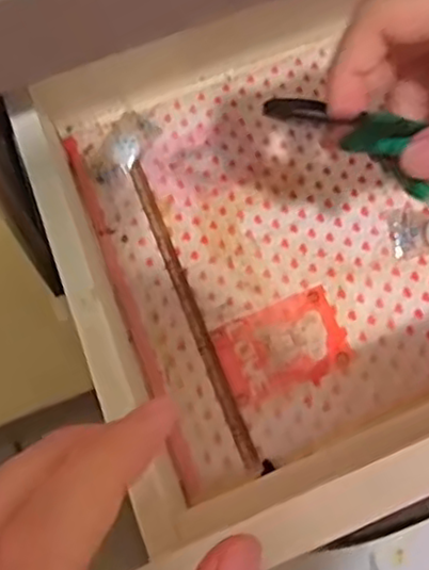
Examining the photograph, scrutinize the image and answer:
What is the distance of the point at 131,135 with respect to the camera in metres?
0.39

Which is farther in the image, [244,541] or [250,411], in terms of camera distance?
[250,411]

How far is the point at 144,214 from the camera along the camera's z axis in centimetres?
38.2

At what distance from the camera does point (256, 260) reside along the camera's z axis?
369 mm

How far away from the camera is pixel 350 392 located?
0.35m

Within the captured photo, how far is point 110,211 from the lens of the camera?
0.38m

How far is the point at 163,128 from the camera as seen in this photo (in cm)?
39.5

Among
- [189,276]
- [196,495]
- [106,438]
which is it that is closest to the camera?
[106,438]

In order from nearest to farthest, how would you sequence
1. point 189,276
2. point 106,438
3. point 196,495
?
point 106,438 < point 196,495 < point 189,276

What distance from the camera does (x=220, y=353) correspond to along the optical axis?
356mm

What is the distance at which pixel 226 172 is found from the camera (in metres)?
0.39

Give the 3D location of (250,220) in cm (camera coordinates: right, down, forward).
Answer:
(1.9, -3.5, 37.6)

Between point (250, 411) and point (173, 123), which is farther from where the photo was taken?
point (173, 123)

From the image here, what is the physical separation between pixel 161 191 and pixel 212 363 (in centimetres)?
9.8

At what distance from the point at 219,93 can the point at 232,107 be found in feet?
0.04

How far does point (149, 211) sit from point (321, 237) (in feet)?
0.30

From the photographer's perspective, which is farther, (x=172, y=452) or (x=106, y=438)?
(x=172, y=452)

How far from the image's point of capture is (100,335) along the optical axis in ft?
0.93

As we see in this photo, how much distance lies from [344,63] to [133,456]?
0.15m

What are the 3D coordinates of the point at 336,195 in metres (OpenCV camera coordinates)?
(0.065, -0.048, 0.377)

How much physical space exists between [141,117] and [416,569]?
0.31m

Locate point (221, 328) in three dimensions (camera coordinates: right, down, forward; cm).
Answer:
(0.3, 2.1, 36.0)
